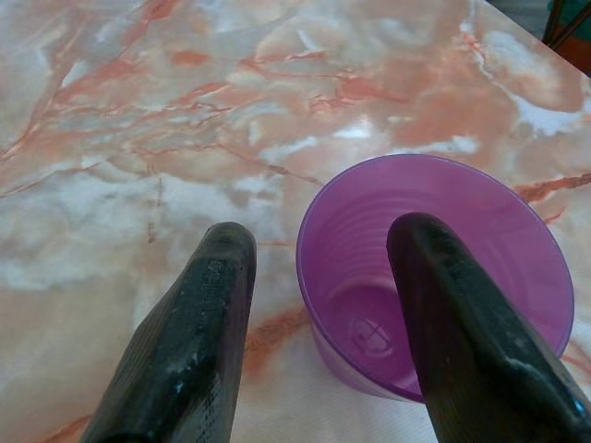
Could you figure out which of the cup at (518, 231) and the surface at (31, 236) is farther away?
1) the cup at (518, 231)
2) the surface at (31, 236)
2

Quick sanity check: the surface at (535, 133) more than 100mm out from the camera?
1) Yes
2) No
1

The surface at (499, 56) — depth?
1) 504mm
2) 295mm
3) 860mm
2

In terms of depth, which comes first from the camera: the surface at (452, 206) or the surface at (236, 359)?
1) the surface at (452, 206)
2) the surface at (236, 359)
2

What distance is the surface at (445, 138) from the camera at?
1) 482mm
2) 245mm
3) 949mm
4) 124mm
2

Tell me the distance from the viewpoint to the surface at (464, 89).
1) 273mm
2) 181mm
1

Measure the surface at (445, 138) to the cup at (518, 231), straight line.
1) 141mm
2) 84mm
1

